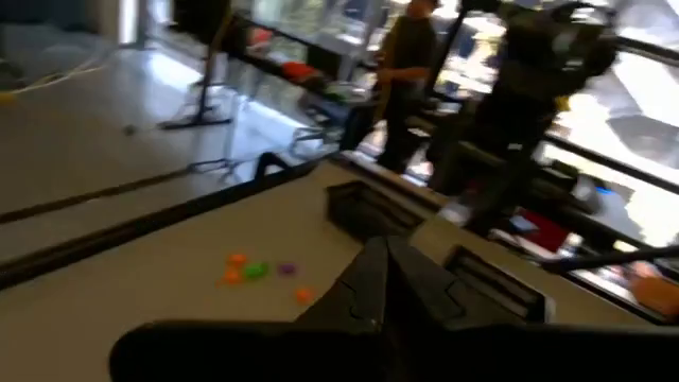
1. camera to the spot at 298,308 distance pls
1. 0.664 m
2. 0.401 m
2.
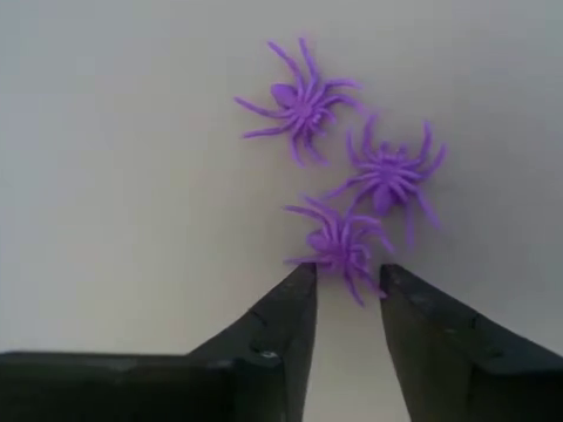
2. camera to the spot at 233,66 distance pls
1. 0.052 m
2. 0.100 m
2.
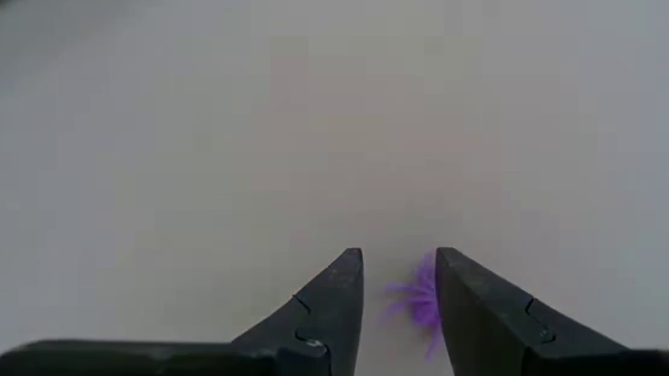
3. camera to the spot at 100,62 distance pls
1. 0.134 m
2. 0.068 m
1.
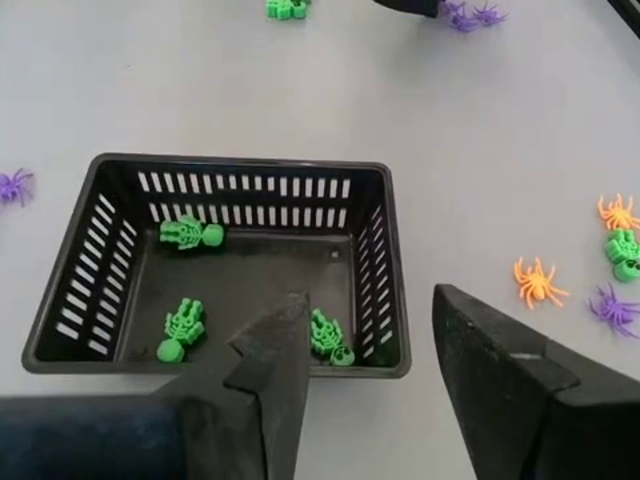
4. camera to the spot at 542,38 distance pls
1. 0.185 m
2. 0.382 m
2.
